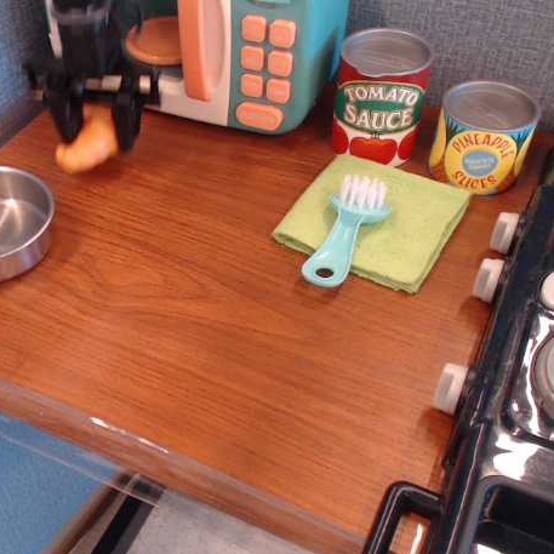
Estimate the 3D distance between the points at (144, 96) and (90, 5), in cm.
7.4
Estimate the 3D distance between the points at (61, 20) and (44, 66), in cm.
5.1
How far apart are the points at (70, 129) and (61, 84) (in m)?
0.03
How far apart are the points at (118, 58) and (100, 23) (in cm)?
3.7
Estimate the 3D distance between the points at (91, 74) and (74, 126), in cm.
5.9
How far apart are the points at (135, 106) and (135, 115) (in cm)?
0.7
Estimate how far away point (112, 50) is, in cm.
52.5
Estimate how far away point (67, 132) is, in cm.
55.5
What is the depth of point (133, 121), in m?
0.54
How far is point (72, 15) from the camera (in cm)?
48.0
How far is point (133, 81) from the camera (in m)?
0.53
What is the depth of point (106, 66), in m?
0.52
